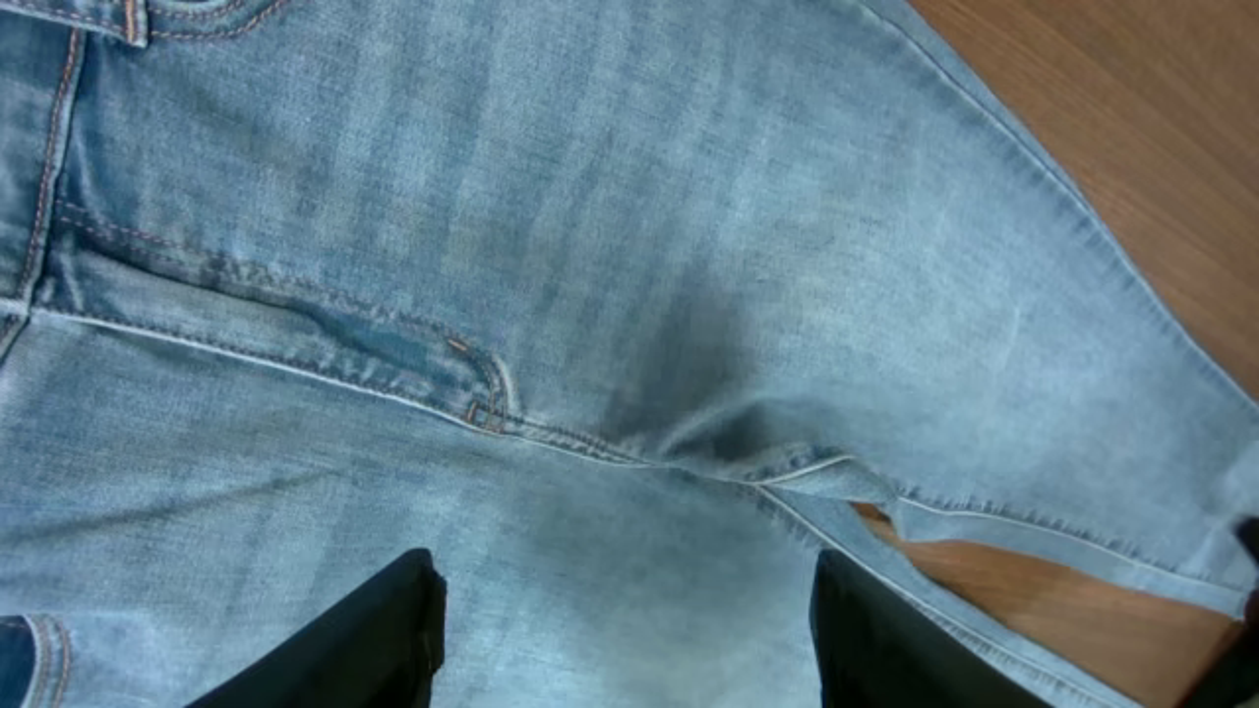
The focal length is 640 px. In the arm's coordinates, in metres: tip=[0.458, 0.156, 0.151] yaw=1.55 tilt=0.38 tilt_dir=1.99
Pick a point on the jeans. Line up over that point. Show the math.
Jeans: pixel (553, 286)
Spot straight below the gripper: (481, 322)
Gap right in the picture ≈ 0.029 m
Gap up in the picture ≈ 0.013 m
Picture right, in the arm's axes = (cos(yaw), sin(yaw)) = (cos(1.55), sin(1.55)) = (0.021, 1.000)
Picture up, in the arm's axes = (-sin(yaw), cos(yaw)) = (-1.000, 0.021)
Move = gap right × picture right + gap up × picture up = 0.029 × (0.021, 1.000) + 0.013 × (-1.000, 0.021) = (-0.012, 0.029) m
Goal = tip + move = (0.458, 0.156) + (-0.012, 0.029) = (0.446, 0.185) m
Distance to move = √((-0.012)² + 0.029²) = 0.031 m
Lined up before the move (within 0.02 m)? 0.031 ≥ 0.02, so no
